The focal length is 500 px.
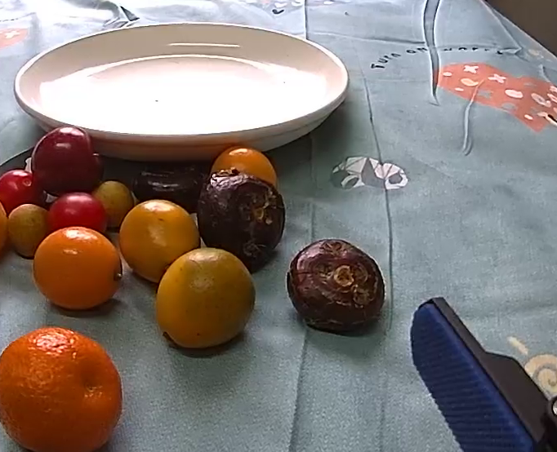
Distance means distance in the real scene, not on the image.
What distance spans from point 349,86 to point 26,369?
34.2 cm

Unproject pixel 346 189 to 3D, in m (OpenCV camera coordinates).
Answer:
(0.041, -0.021, 0.297)

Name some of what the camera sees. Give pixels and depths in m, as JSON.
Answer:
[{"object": "dark fruit", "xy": [335, 285], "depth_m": 0.210}]

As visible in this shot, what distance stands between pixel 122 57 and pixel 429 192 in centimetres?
30.8

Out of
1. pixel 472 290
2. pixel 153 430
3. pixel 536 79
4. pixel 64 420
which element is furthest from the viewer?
pixel 536 79

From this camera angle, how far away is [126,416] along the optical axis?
172 mm

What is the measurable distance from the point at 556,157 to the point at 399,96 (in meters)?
0.14

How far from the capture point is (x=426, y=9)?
0.61 m

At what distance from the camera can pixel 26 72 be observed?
346mm

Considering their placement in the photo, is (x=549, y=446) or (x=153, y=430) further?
(x=153, y=430)

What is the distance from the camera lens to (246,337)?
8.17 inches

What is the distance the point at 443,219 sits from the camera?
0.879ft

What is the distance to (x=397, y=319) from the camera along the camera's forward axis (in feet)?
0.71

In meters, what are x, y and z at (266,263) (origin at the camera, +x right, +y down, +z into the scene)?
(-0.006, 0.019, 0.246)

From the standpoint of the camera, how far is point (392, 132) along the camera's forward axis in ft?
1.12

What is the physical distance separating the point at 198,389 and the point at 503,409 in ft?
0.43

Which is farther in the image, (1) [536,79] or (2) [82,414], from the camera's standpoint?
(1) [536,79]

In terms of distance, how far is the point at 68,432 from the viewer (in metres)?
0.14
